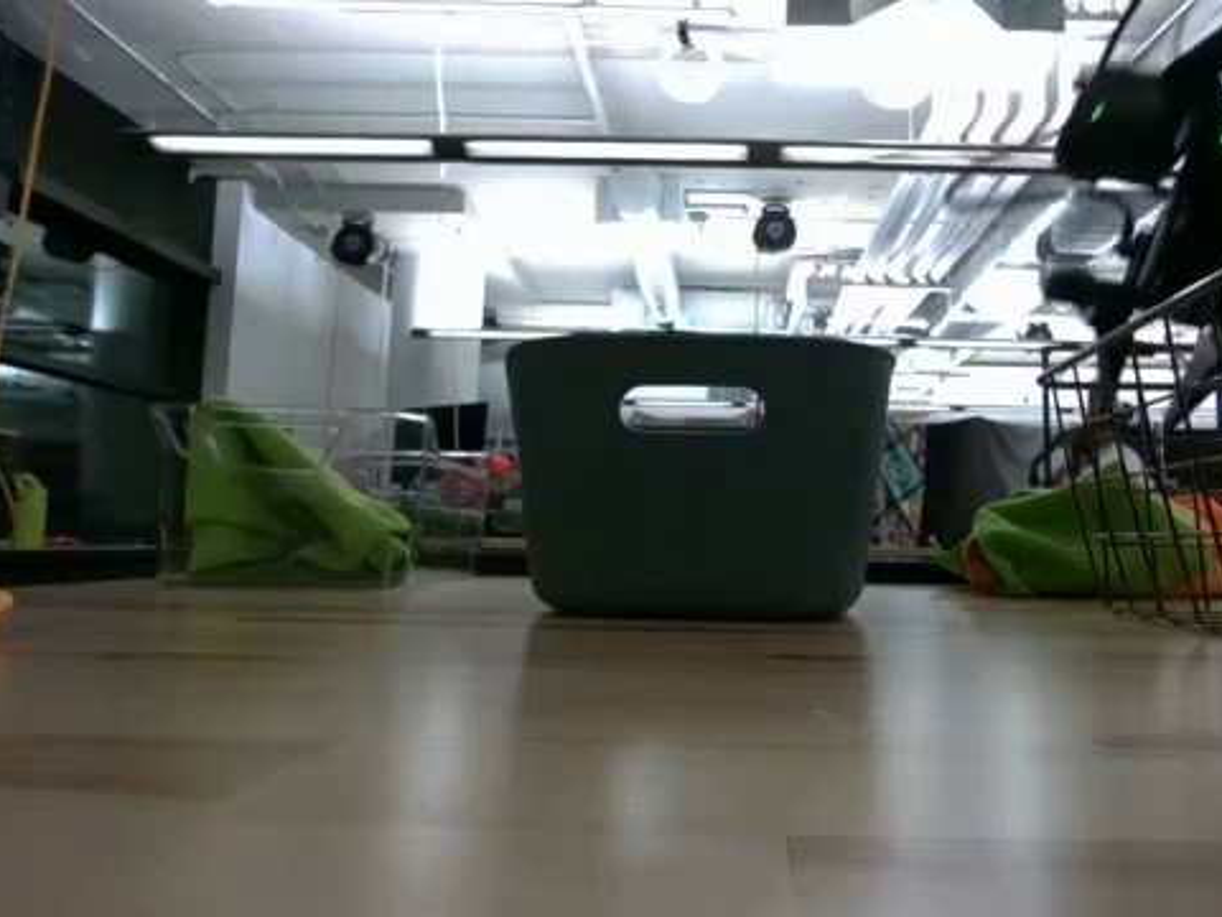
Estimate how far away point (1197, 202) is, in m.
0.509
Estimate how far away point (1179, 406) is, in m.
0.572
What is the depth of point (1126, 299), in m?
0.556
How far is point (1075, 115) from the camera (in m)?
0.551
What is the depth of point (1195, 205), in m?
0.510
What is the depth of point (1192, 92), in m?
0.525
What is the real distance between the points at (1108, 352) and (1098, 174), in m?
0.122
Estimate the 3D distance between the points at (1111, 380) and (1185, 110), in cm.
17.2
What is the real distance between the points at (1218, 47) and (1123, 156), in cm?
7.5
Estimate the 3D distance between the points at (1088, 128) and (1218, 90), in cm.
7.5
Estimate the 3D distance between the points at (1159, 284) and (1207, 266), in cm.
2.8
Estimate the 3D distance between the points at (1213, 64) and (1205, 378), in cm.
19.1
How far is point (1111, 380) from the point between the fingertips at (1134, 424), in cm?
4.6
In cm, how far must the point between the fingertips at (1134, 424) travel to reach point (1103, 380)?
4.9
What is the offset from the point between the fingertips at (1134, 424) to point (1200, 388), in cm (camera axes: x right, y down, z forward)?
2.5, -2.2, -4.0
